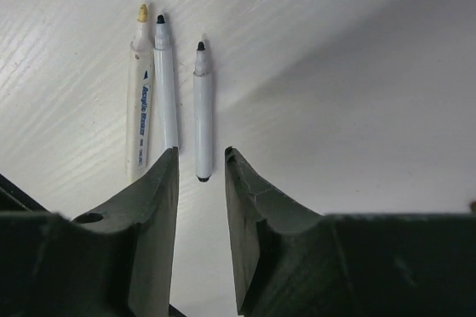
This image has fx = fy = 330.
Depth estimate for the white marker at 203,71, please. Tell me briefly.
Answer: That's 16.5 cm.
